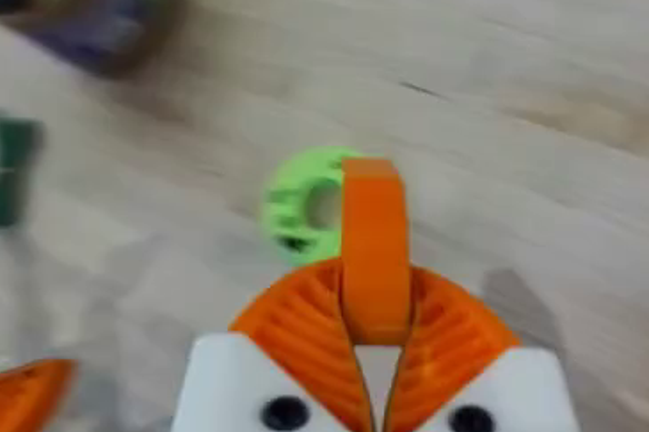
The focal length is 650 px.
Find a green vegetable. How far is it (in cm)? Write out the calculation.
Pixel: (6, 168)
Edge pixels: (0, 228), (15, 118)
Size in pixels = √((15 − 0)² + (228 − 118)²) = 111 px
Real size ≈ 10.2 cm
Distance = focal length × real size / size in pixels = 650 × 10.2 / 111 = 59.7 cm
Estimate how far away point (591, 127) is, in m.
0.435
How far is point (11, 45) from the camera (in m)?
0.627
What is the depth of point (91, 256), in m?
0.527
